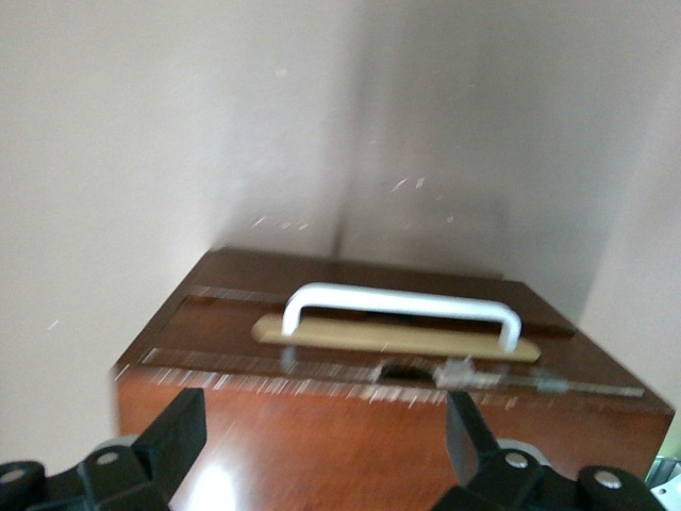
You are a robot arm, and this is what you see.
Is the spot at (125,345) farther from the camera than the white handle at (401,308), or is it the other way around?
spot at (125,345)
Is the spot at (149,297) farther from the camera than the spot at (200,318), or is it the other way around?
spot at (149,297)
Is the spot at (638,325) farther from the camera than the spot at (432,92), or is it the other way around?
spot at (638,325)
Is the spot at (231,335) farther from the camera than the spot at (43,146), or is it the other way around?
spot at (43,146)
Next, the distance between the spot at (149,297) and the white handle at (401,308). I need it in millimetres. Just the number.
295
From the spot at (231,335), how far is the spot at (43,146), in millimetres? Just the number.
283
